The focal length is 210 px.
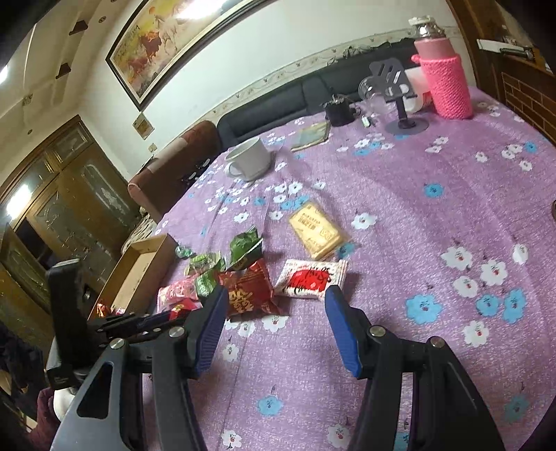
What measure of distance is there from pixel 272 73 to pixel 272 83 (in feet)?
0.299

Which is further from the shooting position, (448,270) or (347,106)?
(347,106)

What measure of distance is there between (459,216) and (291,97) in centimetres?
141.8

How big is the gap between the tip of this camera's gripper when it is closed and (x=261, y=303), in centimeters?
5.0

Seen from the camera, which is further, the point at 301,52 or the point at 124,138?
the point at 124,138

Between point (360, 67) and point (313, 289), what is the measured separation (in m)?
1.411

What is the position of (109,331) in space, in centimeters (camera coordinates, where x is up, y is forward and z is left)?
(-10.5, 16.0, 18.2)

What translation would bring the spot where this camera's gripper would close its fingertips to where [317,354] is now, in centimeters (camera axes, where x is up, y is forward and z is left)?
(-5.1, 0.6, -2.8)

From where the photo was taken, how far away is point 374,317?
134 mm

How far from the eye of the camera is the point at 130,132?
208.2 centimetres

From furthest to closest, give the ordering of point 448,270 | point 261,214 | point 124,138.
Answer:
point 124,138 > point 261,214 > point 448,270

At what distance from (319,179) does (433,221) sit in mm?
172

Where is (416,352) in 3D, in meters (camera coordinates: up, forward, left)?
(-0.045, 0.058, -0.052)

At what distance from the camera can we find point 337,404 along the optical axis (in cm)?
10.1

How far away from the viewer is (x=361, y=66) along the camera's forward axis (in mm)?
937

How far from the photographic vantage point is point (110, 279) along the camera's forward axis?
38.5cm

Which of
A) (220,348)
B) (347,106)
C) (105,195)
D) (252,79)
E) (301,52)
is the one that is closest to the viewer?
(220,348)

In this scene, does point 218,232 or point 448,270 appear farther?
point 218,232

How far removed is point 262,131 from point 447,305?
1559 mm

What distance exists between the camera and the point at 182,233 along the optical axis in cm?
41.4

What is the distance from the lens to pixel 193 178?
56.95 inches

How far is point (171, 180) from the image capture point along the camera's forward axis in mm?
1393

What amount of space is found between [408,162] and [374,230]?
120 millimetres

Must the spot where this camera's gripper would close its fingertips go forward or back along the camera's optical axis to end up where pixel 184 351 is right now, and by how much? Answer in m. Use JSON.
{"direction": "back", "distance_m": 0.064}

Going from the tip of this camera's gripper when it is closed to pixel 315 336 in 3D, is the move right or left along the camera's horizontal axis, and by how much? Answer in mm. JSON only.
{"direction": "right", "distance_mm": 28}

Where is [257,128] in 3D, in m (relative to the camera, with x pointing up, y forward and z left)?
(0.795, 1.461, 0.149)

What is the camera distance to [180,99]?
1.639 m
